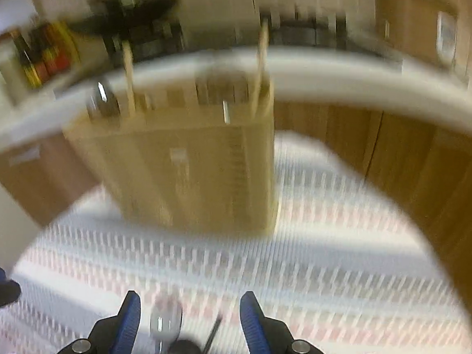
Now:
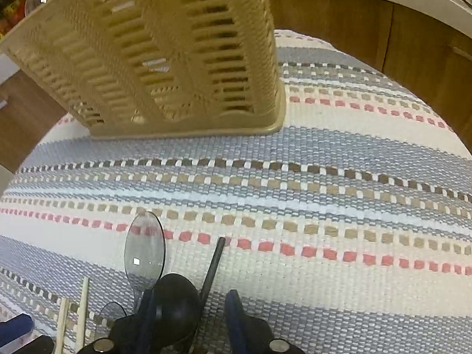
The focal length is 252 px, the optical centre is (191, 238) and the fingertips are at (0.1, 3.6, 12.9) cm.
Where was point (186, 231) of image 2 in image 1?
[196, 306]
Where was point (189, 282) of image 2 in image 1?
[195, 344]
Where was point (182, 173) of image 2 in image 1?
[196, 260]
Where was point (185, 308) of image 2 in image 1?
out of view
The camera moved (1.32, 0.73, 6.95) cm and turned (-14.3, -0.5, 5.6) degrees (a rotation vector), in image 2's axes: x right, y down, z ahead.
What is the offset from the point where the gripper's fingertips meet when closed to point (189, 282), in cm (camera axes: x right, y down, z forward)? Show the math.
Match in image 1: (195, 344)
Lens distortion: too large to triangulate
Depth ≈ 14.2 cm
Right of the camera = (x - centre x) · depth / focal length = (189 - 191) · 14.2 / 252 = -0.1 cm
Down from the camera = (y - centre y) · depth / focal length = (282 - 238) · 14.2 / 252 = 2.5 cm
Offset = (right, down, depth) - fingertips = (-0.1, 2.5, 14.2) - (0.1, 3.6, 12.9) = (-0.2, -1.1, 1.3) cm
Between the fingers? no
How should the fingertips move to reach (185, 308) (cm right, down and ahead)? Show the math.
Match in image 1: out of view, so can't triangulate
Depth ≈ 12.9 cm
Right of the camera = (x - centre x) · depth / focal length = (185 - 191) · 12.9 / 252 = -0.3 cm
Down from the camera = (y - centre y) · depth / focal length = (308 - 238) · 12.9 / 252 = 3.6 cm
Offset = (right, down, depth) - fingertips = (-0.3, 3.6, 12.9) - (0.1, 3.6, 12.9) = (-0.4, 0.0, 0.0) cm
Between the fingers? yes
